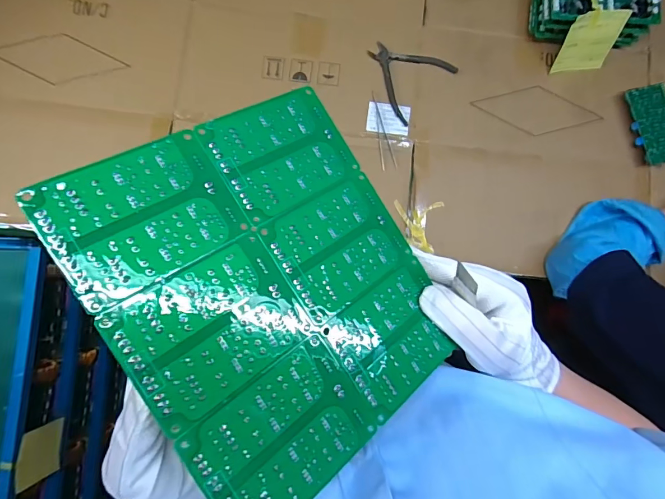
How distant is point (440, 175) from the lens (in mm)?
638

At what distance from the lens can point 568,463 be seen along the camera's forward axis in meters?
0.23

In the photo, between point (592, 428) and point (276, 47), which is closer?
point (592, 428)

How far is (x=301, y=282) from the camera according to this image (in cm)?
24.7

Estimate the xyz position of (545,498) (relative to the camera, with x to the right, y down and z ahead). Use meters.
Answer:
(0.118, 0.135, 0.224)

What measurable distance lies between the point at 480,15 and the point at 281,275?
0.62m

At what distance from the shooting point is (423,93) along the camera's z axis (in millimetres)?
636

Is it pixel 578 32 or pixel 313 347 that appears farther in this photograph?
pixel 578 32

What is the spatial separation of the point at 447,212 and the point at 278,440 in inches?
19.09

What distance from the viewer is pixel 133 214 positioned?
220 millimetres

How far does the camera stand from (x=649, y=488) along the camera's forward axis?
0.719ft

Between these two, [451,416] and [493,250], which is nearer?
[451,416]

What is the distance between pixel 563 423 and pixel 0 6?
944mm

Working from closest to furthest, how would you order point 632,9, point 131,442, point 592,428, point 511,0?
point 131,442 < point 592,428 < point 632,9 < point 511,0

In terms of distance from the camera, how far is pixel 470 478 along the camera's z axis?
0.25 metres

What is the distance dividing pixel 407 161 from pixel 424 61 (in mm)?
172

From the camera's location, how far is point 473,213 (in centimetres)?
63.1

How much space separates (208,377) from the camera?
0.22 meters

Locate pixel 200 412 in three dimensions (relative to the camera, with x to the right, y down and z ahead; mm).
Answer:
(-64, 80, 216)

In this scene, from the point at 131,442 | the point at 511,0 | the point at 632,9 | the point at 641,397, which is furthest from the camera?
the point at 511,0

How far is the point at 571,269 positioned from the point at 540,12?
1.364 ft

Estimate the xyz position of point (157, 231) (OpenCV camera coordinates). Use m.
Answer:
(-0.091, -0.011, 0.222)

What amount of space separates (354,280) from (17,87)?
713mm
